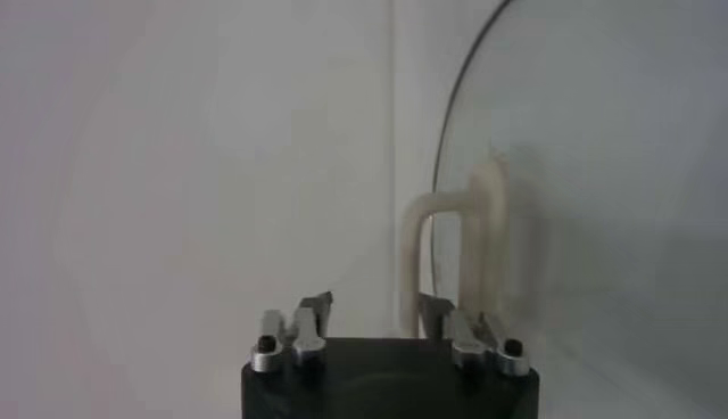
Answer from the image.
Give the depth of the spot at pixel <360, 296> relative to the camera. I need it in cm.
Approximately 52.7 cm.
Give the depth of the spot at pixel <688, 327> relative to the camera. I need it in cm.
Approximately 11.7 cm.
Give the depth of the spot at pixel <94, 52> relative to the camera. I need it in cm.
Approximately 42.0 cm.
Give the depth of the spot at pixel <598, 198> relative to the camera. I need it in cm.
Approximately 14.6 cm.
Give the depth of the spot at pixel <348, 292> relative to the camera. I need it in cm.
Approximately 52.4 cm.
Give the depth of the spot at pixel <565, 178> relative to the camera. I need it in cm.
Approximately 16.1 cm.
From the camera, how far is the spot at pixel <35, 123> (cm)?
Around 42.8 cm.
